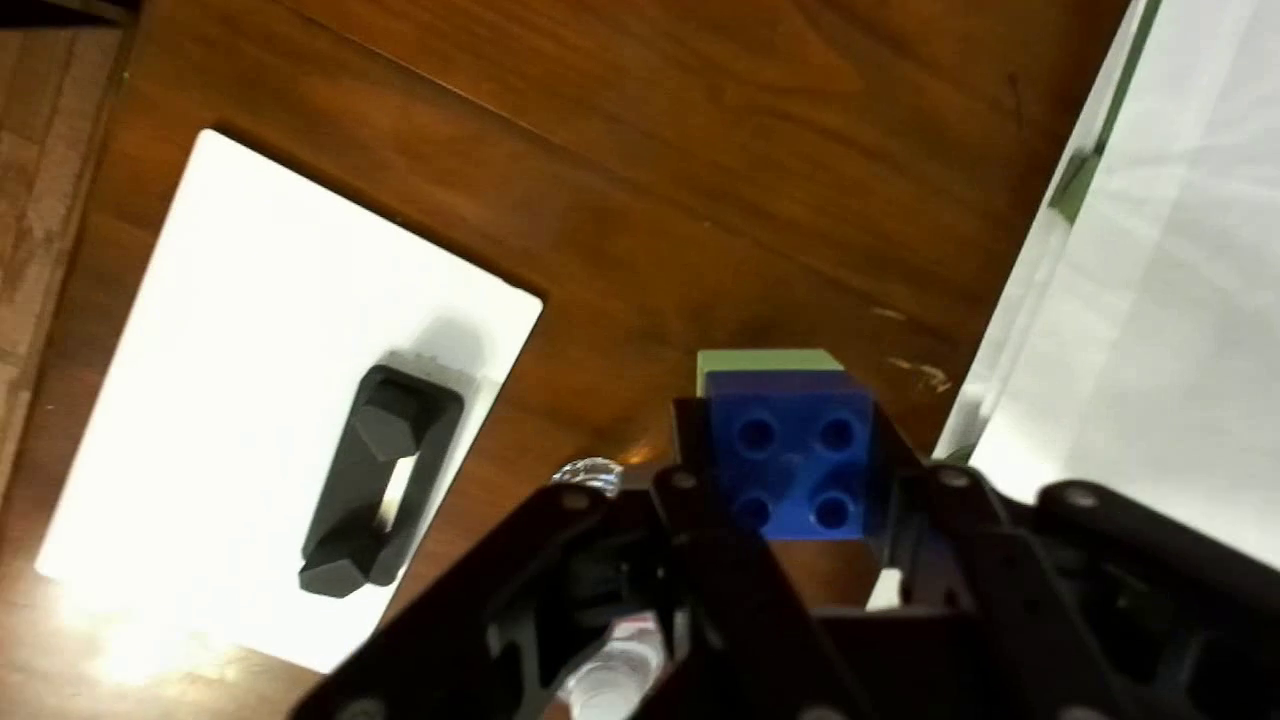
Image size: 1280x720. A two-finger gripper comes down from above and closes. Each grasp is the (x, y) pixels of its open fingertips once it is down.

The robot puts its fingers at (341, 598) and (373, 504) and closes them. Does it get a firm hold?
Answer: Yes

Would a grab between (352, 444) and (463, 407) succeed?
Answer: Yes

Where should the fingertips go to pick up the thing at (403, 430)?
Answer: [[318, 452], [450, 495]]

